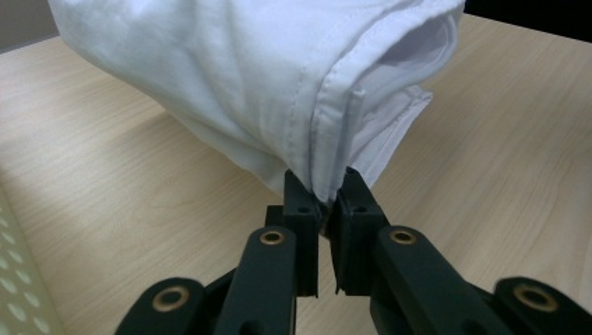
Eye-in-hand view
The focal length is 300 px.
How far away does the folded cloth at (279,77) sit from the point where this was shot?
8.3 cm
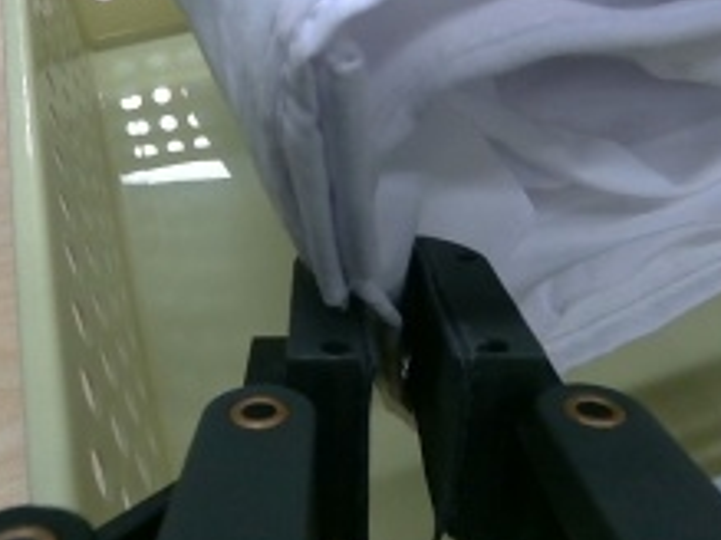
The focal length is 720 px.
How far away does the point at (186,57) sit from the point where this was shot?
29.6 cm
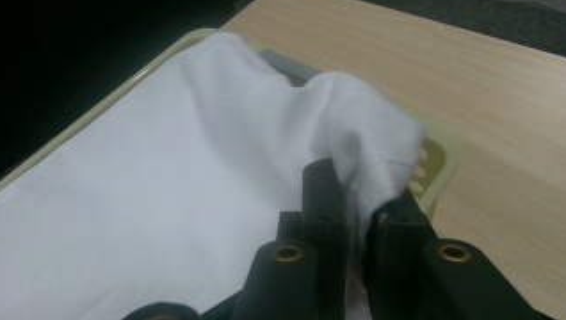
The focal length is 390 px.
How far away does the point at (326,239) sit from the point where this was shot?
7.7 cm
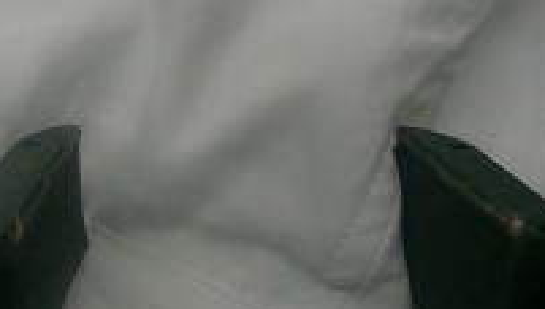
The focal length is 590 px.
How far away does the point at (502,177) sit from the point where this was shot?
8.1 cm
